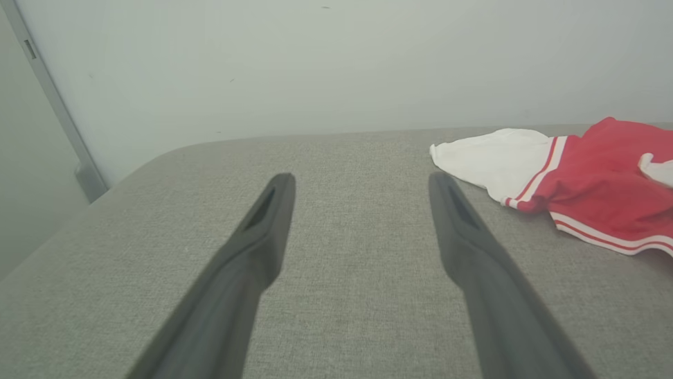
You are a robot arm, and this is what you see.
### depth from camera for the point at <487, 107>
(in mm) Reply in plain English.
Along the camera's viewing axis, the point at <487, 107> is 629 millimeters out.

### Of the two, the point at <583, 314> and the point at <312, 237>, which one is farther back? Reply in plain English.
Comparing the point at <583, 314> with the point at <312, 237>, the object at greater depth is the point at <312, 237>.

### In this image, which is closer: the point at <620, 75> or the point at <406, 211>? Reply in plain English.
Of the point at <406, 211> and the point at <620, 75>, the one nearer the lens is the point at <406, 211>.

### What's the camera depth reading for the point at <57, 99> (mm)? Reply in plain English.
The point at <57, 99> appears at a camera distance of 768 millimeters.

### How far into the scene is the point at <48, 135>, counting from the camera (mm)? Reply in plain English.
The distance from the camera to the point at <48, 135> comes out to 760 millimeters.

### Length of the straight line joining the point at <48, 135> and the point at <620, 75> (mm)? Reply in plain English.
Straight-line distance, the point at <48, 135> to the point at <620, 75>: 1169 millimeters.

